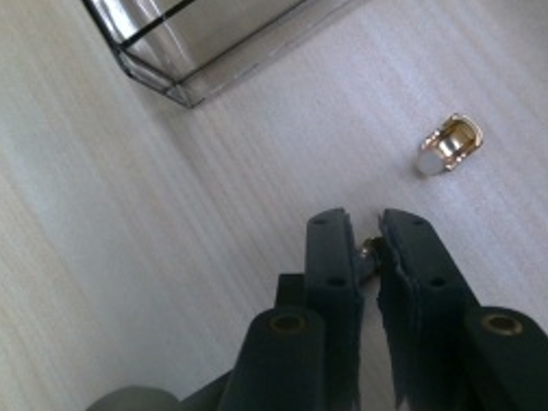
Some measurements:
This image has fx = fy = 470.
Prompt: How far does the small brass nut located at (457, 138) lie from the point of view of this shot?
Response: 4.2 inches

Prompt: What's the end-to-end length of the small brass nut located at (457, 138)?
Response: 0.6 inches

